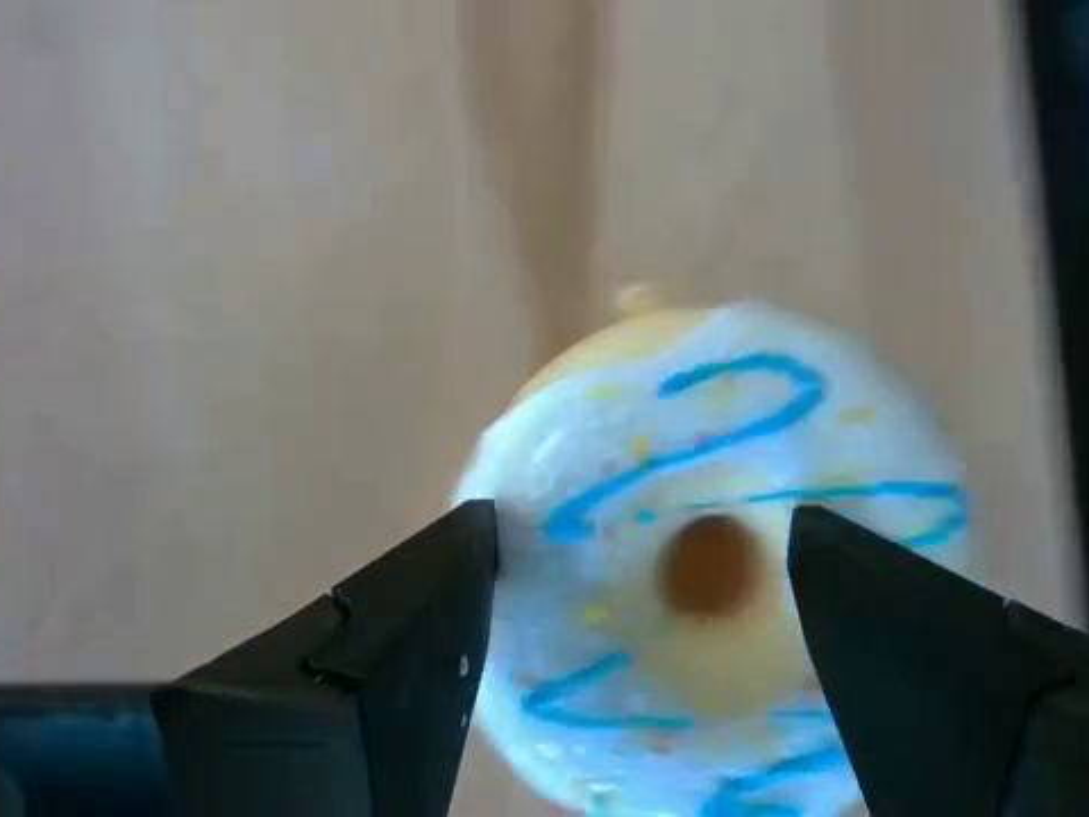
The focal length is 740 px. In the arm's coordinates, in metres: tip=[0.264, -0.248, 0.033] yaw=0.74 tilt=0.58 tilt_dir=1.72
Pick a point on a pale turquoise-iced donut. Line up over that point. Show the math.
Pale turquoise-iced donut: pixel (718, 416)
Where the gripper would land: (651, 544)
Gap right in the picture ≈ 0.009 m
Gap up in the picture ≈ 0.019 m
Picture right, in the arm's axes = (cos(yaw), sin(yaw)) = (cos(0.74), sin(0.74)) = (0.738, 0.674)
Picture up, in the arm's axes = (-sin(yaw), cos(yaw)) = (-0.674, 0.738)
Move = gap right × picture right + gap up × picture up = 0.009 × (0.738, 0.674) + 0.019 × (-0.674, 0.738) = (-0.006, 0.020) m
Target = tip + move = (0.264, -0.248) + (-0.006, 0.020) = (0.258, -0.228) m
Length of the move = √((-0.006)² + 0.020²) = 0.021 m
Lined up already (within 0.02 m)? 0.021 ≥ 0.02, so no
